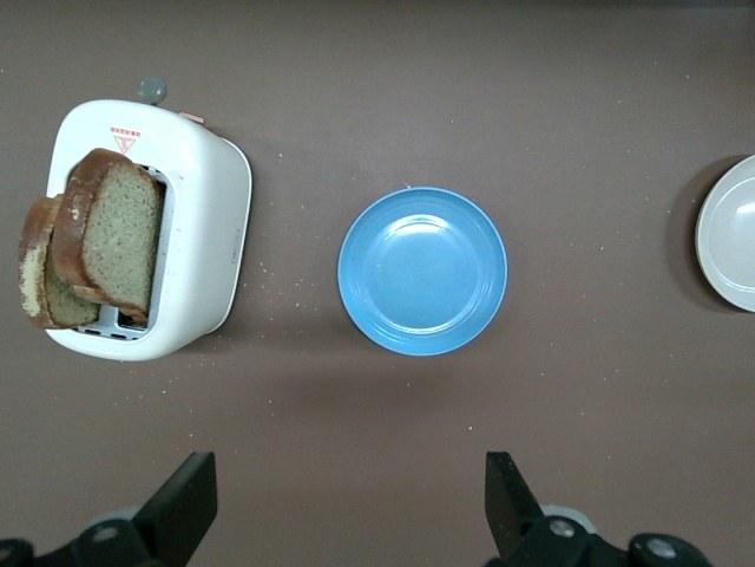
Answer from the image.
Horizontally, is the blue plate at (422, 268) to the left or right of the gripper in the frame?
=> Right
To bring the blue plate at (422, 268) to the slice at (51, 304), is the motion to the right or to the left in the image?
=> Left
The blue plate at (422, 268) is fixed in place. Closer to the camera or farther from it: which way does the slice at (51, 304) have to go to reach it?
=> Farther
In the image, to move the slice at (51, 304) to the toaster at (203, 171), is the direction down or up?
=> Up
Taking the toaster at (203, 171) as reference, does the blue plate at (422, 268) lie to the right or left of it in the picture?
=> Right
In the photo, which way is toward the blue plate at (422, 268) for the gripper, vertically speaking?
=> Up
